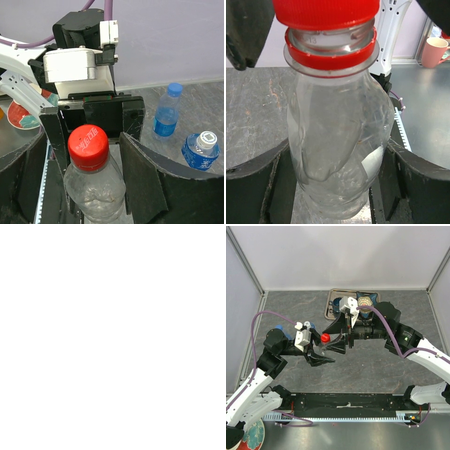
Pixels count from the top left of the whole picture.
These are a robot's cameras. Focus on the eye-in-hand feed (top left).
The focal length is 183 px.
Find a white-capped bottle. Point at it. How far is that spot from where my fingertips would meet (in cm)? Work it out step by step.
Where the fingertips would meet: at (83, 137), depth: about 14.9 cm
White-capped bottle: at (199, 148), depth: about 37.0 cm
Ahead = object depth - fingertip depth = 37.0 - 14.9 = 22.1 cm
Right of the fingertips: about 23.6 cm
Down from the fingertips: about 5.4 cm
Straight-line distance = sqrt(ahead^2 + right^2 + down^2) = sqrt(22.1^2 + 23.6^2 + 5.4^2) = 32.8 cm
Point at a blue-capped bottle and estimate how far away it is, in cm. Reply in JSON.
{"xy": [165, 116], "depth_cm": 48.9}
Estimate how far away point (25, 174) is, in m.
0.093
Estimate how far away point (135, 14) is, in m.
0.589
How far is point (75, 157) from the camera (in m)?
0.125
